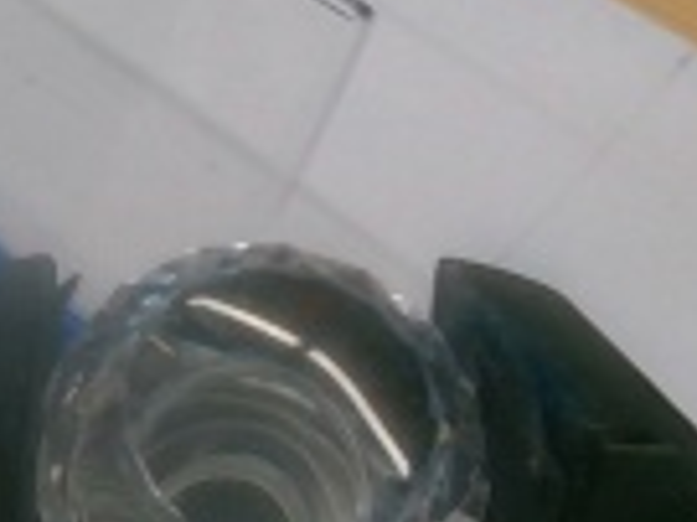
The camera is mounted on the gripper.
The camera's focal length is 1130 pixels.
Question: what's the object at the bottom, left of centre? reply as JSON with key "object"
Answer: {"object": "clear faceted glass or plastic item with a round rim"}

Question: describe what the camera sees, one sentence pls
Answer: A clear, round-rimmed faceted item sits between two dark gripper fingers, above a pale surface marked with thin grey lines.

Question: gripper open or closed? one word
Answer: Open

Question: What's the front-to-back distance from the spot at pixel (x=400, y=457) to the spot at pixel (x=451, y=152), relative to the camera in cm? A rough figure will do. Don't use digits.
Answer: Twenty-two centimetres

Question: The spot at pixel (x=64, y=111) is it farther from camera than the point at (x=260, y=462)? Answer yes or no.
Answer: Yes

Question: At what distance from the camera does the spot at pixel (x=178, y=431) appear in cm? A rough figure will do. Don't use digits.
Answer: Nine centimetres

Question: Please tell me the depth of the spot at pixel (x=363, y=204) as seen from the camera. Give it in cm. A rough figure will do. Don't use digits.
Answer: Twenty-eight centimetres

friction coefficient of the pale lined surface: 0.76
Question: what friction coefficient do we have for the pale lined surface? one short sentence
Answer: The pale lined surface has a friction coefficient of 0.76.

